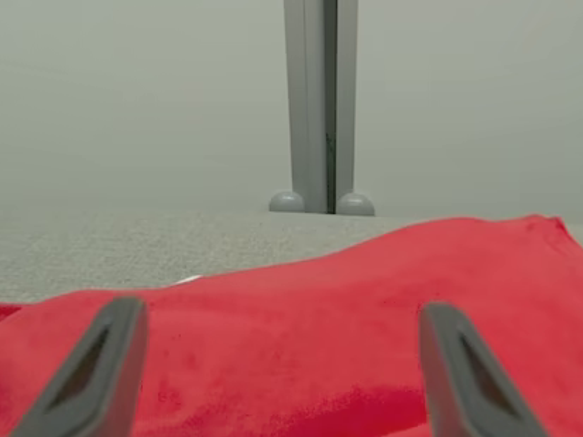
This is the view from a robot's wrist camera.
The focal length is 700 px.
The estimated depth of pixel (184, 244) from the camera is 15.1 inches.
The camera sees pixel (268, 106) at a depth of 27.3 inches.
Along the camera's viewing axis, pixel (11, 268) is 14.3 inches out.
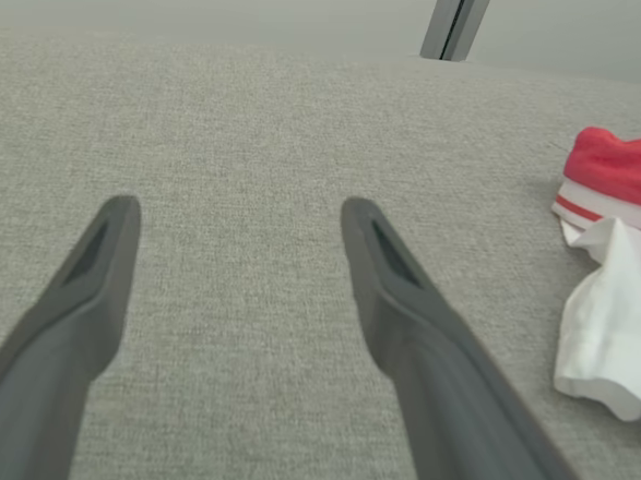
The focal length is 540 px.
The estimated depth of pixel (15, 73) from the camera is 10.8 inches.
The camera sees pixel (512, 156) at a depth of 11.3 inches.
Along the camera's viewing axis, pixel (68, 330) is 2.8 inches out.
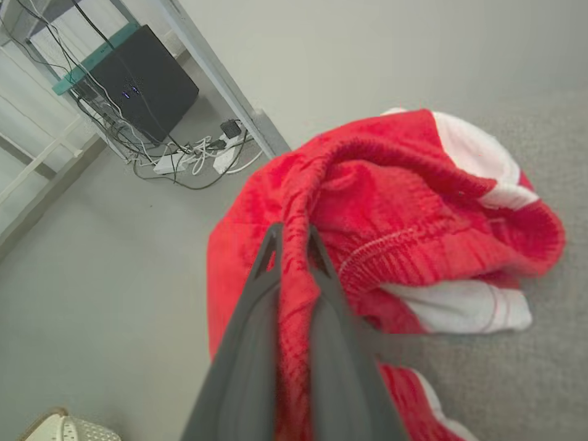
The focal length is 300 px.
The estimated depth of pixel (47, 379) from the camera is 36.6 inches.
The camera sees pixel (56, 64) at a depth of 50.0 inches.
Along the camera's viewing axis, pixel (500, 94) is 17.3 inches out.
